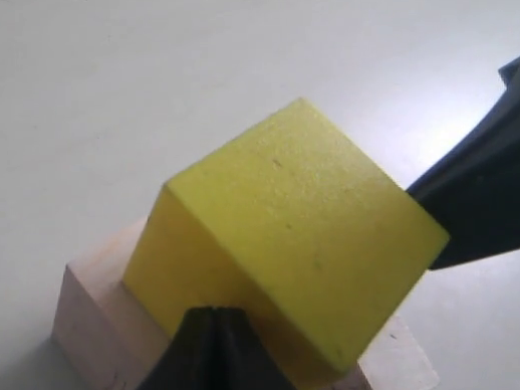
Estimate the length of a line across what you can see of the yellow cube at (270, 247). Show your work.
Physical span ≈ 5.6 cm
Edge pixels: (187, 170), (370, 340)
Span in pixels = sqrt((370 - 187)^2 + (340 - 170)^2) = 250 px
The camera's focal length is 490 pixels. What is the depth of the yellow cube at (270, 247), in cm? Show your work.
Distance = focal length * physical span / span in pixels = 490 * 5.6 / 250 = 11.0 cm
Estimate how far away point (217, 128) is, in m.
0.327
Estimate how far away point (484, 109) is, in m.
0.454
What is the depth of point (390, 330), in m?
0.243
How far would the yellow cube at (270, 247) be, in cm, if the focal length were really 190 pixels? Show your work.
Distance = focal length * physical span / span in pixels = 190 * 5.6 / 250 = 4.3 cm
